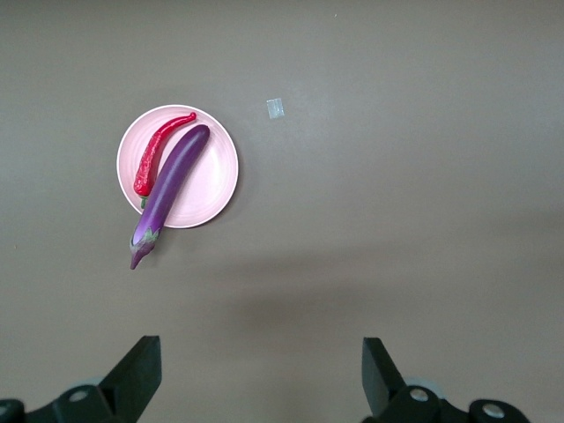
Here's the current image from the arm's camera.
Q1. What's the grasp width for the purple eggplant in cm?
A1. Just about 3.5 cm.

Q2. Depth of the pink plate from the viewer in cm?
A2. Its depth is about 57.0 cm.

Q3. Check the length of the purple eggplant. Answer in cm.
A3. Estimated 23.6 cm.

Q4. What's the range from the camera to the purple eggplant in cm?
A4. Depth: 53.1 cm.

